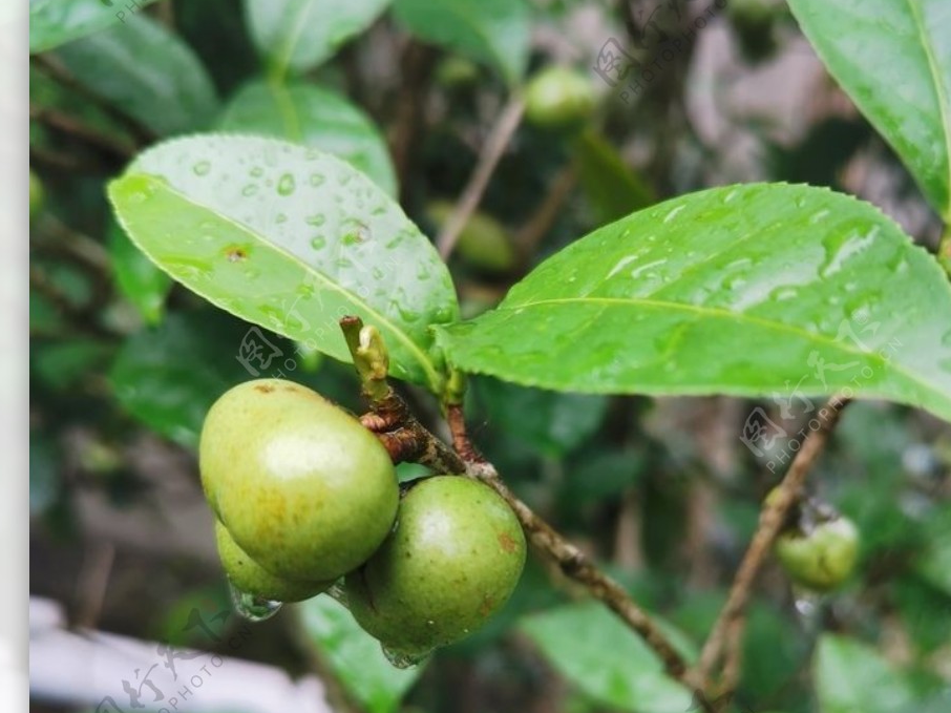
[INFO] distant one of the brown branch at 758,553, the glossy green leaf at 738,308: The brown branch
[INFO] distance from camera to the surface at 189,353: 314 mm
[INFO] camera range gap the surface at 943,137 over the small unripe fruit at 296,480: 56 mm
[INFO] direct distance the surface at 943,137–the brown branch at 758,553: 62 mm
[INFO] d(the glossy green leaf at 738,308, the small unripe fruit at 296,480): 49 mm
